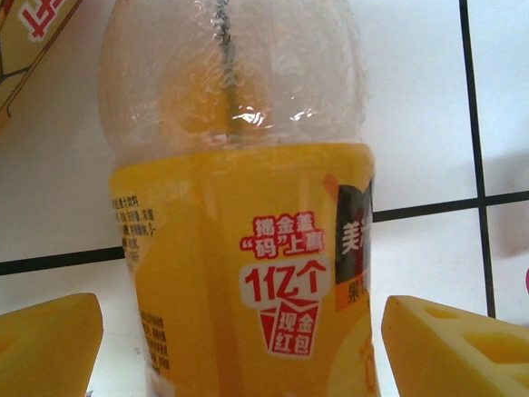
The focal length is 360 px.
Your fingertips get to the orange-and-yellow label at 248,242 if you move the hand 0.1 centimetres to the right, 3.6 centimetres up and 1.9 centimetres back.
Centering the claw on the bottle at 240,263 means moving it 0.1 centimetres to the left and 3.2 centimetres up.
